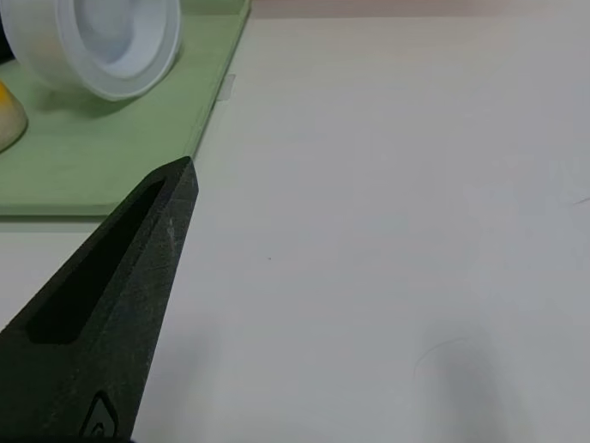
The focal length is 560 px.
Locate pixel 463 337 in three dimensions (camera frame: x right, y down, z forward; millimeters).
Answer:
(65, 45, 210)

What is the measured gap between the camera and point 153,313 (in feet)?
0.33

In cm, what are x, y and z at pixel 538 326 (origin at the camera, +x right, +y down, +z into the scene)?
(9.5, 4.1, 20.9)

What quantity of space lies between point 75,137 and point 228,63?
110 millimetres

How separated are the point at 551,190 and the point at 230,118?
183mm

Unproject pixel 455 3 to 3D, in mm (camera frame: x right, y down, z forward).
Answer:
(127, -173, 422)

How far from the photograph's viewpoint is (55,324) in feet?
0.28

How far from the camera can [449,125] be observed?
307 millimetres

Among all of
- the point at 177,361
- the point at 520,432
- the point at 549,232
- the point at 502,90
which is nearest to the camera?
the point at 520,432

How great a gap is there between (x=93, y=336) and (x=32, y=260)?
20.4cm

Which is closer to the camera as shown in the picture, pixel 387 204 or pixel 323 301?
pixel 323 301

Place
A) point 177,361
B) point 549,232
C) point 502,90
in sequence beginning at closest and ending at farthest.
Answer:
point 177,361
point 549,232
point 502,90

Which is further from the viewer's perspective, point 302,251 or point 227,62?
point 227,62

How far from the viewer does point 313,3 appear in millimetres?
438

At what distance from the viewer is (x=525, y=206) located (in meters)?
0.26

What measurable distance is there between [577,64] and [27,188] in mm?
335

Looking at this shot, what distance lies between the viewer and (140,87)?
0.35 metres

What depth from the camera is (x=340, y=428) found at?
19.1 cm

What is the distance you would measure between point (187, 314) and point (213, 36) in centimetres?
24.1

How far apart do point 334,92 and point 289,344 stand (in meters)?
0.18

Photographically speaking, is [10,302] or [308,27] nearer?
[10,302]

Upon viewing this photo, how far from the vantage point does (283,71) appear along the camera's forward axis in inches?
14.31

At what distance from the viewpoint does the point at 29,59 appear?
30.4 cm
